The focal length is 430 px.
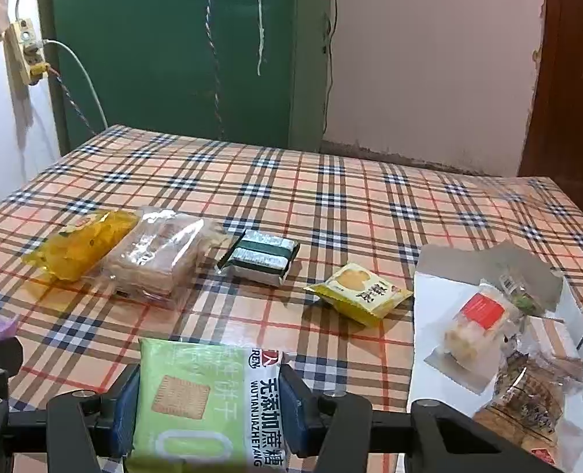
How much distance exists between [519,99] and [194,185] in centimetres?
150.8

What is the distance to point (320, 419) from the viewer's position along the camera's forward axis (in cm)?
9.4

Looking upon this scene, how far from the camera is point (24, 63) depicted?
2.494ft

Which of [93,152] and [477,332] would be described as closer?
[477,332]

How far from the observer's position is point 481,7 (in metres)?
1.343

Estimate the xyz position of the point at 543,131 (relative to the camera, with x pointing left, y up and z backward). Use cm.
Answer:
(-107.2, 44.4, -152.5)

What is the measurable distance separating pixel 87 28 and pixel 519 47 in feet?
4.934

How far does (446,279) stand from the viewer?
0.420 m

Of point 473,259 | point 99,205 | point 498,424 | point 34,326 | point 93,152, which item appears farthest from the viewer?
point 93,152

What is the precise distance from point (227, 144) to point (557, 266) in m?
0.556

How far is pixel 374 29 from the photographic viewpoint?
4.780 feet

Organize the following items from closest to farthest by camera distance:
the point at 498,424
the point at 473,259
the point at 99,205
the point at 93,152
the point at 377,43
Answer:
the point at 498,424, the point at 473,259, the point at 99,205, the point at 93,152, the point at 377,43

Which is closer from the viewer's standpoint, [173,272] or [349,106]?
[173,272]

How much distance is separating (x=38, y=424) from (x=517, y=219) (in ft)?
2.029

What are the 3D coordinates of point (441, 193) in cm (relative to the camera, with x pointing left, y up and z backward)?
(-22.4, 6.6, -60.8)

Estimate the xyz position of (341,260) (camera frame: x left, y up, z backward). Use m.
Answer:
(-0.051, -0.024, -0.431)

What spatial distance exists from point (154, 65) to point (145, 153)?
32.2cm

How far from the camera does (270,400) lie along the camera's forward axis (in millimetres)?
122

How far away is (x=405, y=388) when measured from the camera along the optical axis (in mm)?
292

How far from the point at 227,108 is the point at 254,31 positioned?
177 mm

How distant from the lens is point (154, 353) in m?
0.128

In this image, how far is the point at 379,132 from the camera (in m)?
1.669
